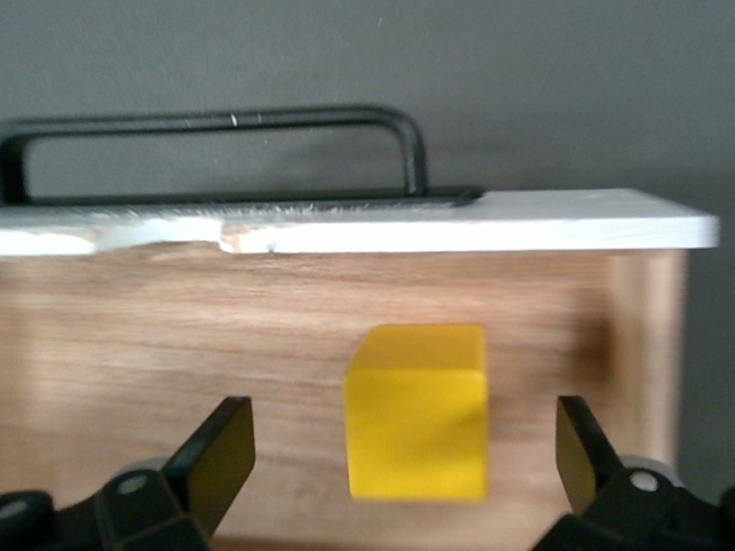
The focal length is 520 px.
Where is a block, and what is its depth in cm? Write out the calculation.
Position in the image: (417, 377)
Edges: (345, 413), (487, 413)
Size in pixels = 487 - 345 = 142 px
Actual size ~ 4.4 cm
Depth = focal length * actual size / size in pixels = 520 * 4.4 / 142 = 16.1 cm
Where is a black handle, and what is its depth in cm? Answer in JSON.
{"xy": [16, 135], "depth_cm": 18.3}
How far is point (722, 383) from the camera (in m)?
0.341
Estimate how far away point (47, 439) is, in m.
0.242
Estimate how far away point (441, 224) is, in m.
0.146
